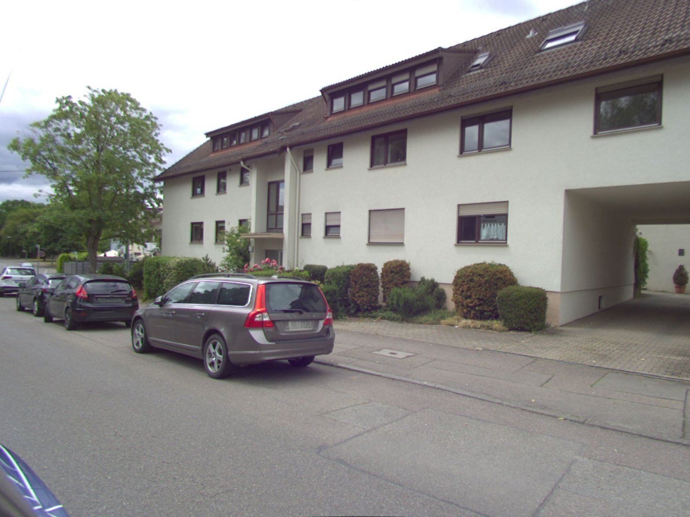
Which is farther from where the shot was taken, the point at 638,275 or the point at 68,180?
the point at 68,180

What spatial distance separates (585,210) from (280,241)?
12310mm

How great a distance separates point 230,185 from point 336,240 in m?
9.40

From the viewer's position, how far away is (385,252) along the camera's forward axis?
50.6 ft

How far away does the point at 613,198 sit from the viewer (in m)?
12.2

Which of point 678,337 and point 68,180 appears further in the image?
point 68,180

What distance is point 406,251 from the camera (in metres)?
14.7

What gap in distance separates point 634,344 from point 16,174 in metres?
35.2

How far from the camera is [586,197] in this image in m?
12.3

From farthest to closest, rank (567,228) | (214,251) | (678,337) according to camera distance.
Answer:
(214,251) → (567,228) → (678,337)

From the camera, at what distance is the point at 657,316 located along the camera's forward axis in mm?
13567

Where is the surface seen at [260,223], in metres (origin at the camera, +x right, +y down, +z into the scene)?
(-3.98, -1.62, 20.53)

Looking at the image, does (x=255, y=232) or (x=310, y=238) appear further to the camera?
(x=255, y=232)

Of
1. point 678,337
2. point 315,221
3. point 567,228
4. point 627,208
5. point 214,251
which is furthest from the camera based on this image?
point 214,251

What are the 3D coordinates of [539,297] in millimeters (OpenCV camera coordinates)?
(4726, 910, 10308)

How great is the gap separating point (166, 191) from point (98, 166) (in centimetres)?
407

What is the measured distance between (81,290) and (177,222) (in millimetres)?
17160

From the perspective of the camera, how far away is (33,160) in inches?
1055

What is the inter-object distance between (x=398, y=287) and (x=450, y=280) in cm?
169

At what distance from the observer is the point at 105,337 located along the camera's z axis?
10.9 metres

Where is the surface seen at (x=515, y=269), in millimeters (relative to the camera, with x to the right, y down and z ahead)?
(4845, 306, 12090)

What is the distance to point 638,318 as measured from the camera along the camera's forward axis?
13.2m

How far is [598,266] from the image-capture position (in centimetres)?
1386
